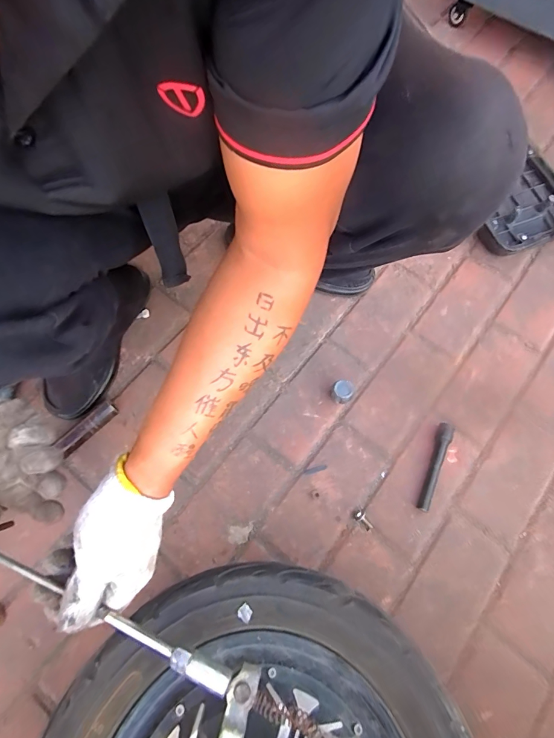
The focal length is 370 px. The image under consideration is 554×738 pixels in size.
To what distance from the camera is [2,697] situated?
0.452 meters

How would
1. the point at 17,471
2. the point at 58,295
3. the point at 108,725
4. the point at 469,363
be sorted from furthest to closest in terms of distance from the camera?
the point at 469,363
the point at 17,471
the point at 108,725
the point at 58,295

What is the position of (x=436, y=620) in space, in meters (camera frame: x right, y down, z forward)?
(0.203, 0.321, 0.472)

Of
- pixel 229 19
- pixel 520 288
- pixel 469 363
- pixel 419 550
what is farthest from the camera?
pixel 520 288

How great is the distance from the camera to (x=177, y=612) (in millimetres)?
347

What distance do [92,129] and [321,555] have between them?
0.513 metres

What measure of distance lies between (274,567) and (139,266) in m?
0.538

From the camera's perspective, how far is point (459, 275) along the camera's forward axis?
659 millimetres

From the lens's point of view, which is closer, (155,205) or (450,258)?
(155,205)

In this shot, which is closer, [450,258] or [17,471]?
[17,471]

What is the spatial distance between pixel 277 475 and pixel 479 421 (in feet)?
1.023

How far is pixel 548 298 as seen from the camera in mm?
655

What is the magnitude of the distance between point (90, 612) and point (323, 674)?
215 mm

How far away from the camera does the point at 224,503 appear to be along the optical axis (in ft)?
1.712

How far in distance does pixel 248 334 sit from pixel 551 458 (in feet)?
1.728

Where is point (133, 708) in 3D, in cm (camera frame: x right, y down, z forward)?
(-12.3, 29.1, 31.7)

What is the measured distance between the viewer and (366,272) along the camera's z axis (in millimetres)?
607

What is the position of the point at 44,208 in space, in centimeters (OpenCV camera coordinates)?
(-15.0, -10.4, 23.9)

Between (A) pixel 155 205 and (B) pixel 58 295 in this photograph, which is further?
(A) pixel 155 205

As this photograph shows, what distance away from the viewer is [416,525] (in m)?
0.516

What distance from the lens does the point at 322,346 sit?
0.608 m

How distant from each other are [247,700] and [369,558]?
26.0cm

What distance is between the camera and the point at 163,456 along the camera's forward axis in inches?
11.98
